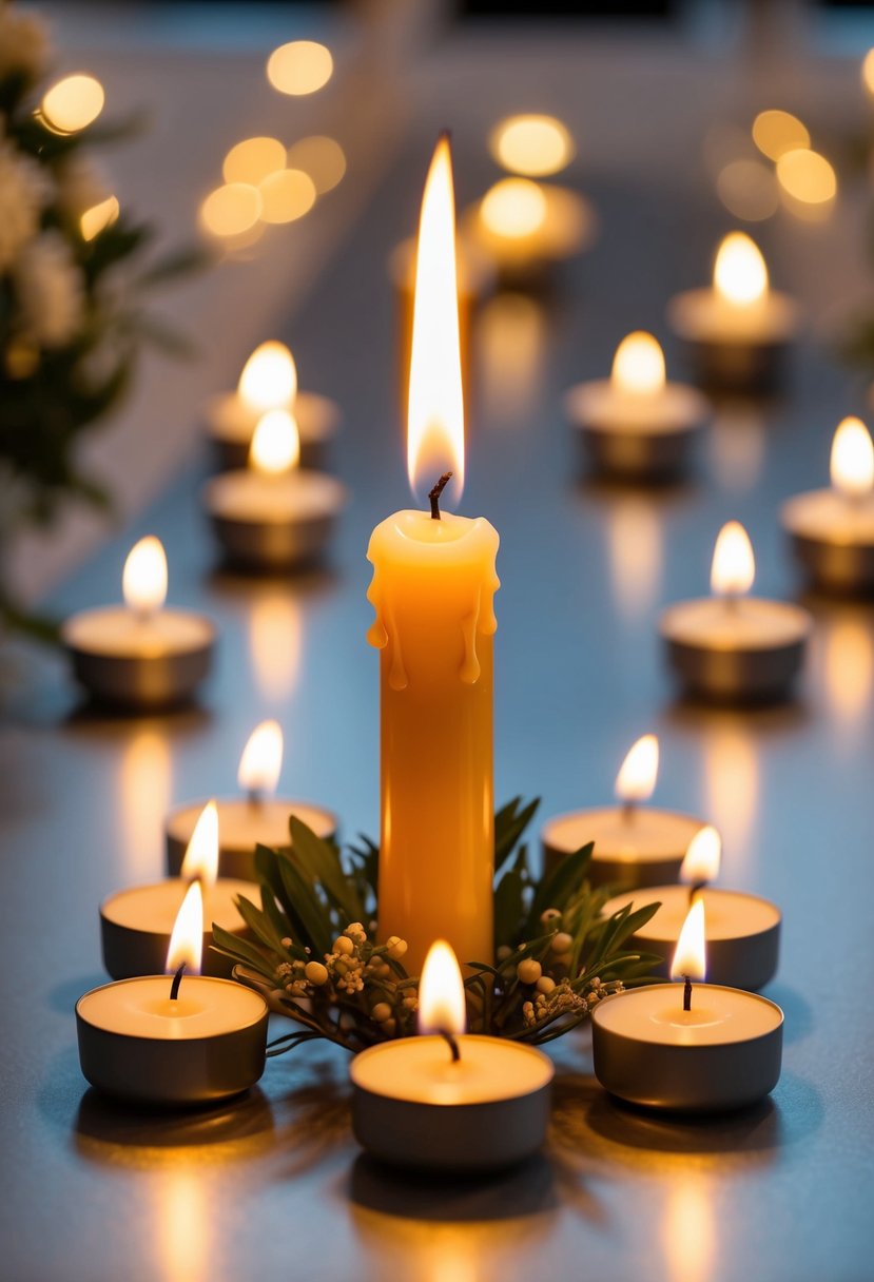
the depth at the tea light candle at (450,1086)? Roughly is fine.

62 cm

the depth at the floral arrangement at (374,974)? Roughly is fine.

66 cm

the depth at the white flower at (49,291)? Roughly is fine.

100 cm

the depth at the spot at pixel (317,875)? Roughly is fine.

70 cm

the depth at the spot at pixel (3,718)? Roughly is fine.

97 cm

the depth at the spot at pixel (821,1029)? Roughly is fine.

71 cm

